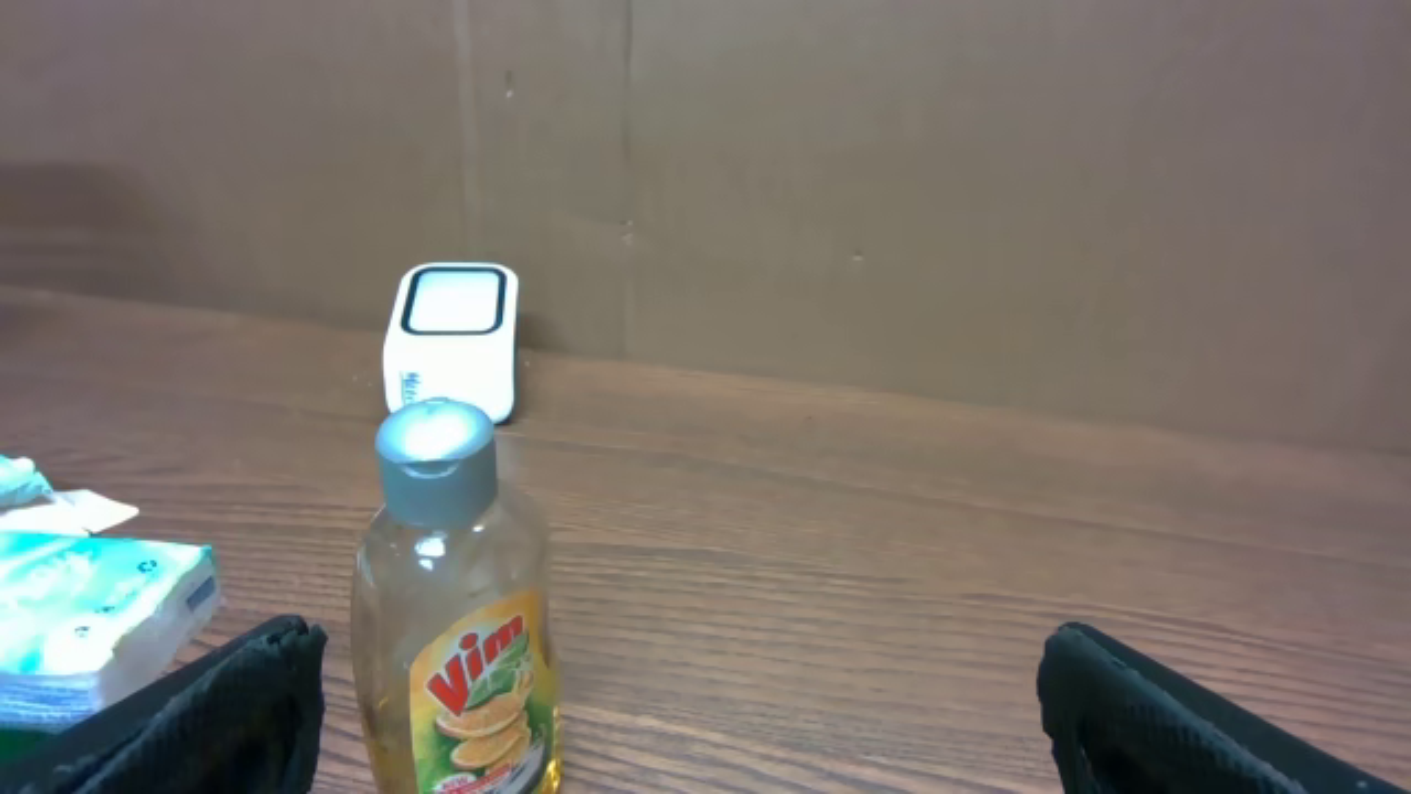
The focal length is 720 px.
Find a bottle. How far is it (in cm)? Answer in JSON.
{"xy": [453, 651], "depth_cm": 20.5}
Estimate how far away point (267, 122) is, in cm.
63.2
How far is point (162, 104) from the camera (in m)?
0.65
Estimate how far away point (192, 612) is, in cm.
22.0
